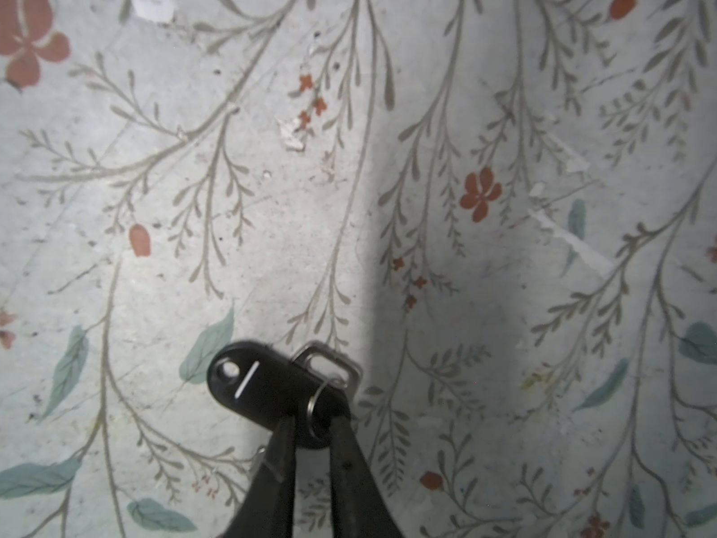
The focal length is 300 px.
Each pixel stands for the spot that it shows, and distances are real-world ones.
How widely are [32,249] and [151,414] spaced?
5.5 centimetres

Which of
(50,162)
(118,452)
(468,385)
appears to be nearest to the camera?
(50,162)

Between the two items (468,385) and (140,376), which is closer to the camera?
(140,376)

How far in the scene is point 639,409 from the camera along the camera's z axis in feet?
0.477

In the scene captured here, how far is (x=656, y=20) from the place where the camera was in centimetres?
10.2

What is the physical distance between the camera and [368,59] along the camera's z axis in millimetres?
80

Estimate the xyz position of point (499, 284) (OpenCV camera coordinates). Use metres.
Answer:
(0.046, 0.004, 0.110)

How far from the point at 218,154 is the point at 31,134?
44mm

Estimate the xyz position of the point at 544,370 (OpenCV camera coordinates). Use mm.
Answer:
(68, 36, 126)

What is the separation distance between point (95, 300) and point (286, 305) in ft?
0.173

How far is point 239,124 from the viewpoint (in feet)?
0.243

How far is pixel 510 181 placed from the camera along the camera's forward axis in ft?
0.332

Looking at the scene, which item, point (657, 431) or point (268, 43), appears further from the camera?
point (657, 431)

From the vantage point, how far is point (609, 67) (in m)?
0.101

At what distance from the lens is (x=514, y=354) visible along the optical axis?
120 millimetres

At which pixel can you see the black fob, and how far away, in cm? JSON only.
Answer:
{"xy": [254, 377], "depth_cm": 8.8}

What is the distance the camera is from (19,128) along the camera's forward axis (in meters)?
0.060

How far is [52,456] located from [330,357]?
0.294 ft
